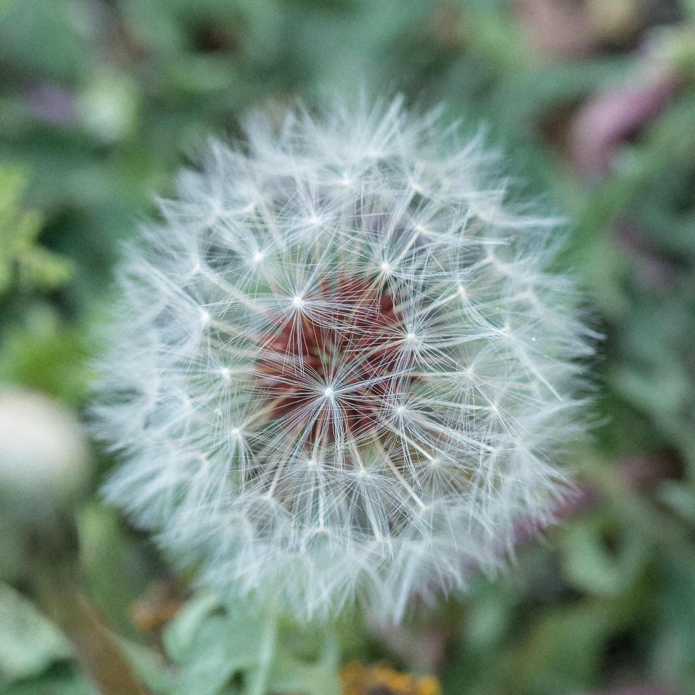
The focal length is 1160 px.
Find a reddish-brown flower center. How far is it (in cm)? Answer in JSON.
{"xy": [336, 360], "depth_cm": 8.7}
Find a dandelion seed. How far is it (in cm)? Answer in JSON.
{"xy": [344, 364], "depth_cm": 8.6}
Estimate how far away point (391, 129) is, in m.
0.097
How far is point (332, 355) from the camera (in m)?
0.088
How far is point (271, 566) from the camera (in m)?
0.091
